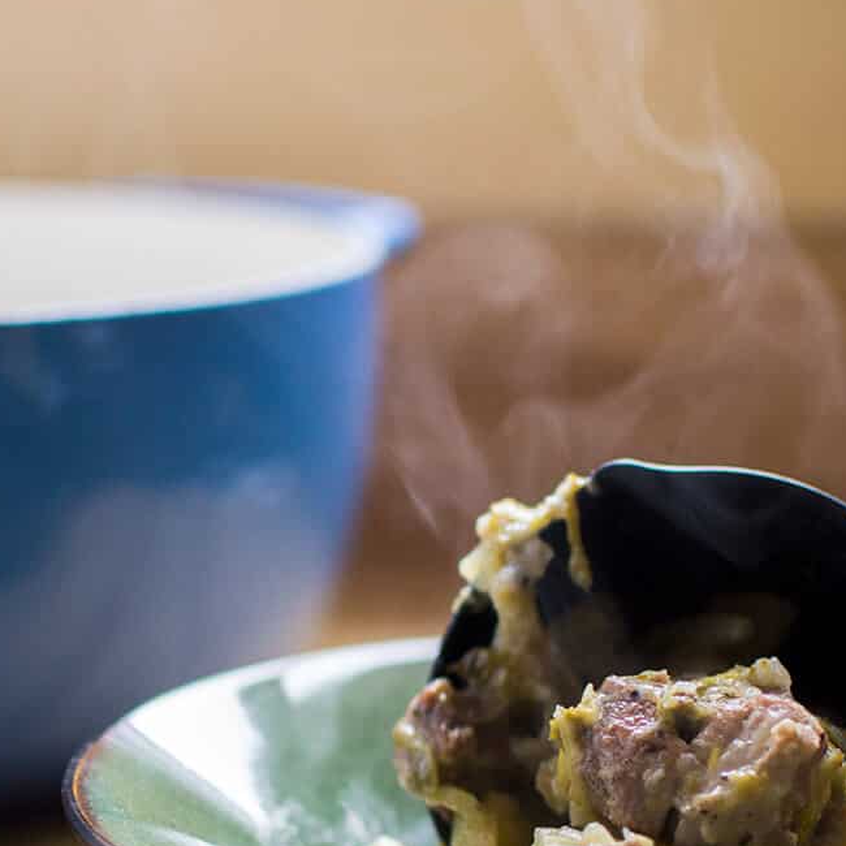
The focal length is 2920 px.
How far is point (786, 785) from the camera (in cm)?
45.4
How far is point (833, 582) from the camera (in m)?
0.497
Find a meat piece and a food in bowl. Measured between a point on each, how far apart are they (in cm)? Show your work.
Meat piece: at (700, 759), depth ~ 45.9 cm
Food in bowl: at (656, 805), depth ~ 45.9 cm
Offset across the image ~ 1.0 cm
Depth offset = 45.9 - 45.9 = 0.0 cm
Total distance = sqrt(offset across the image**2 + depth offset**2) = sqrt(1.0**2 + 0.0**2) = 1.0 cm
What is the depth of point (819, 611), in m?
0.500
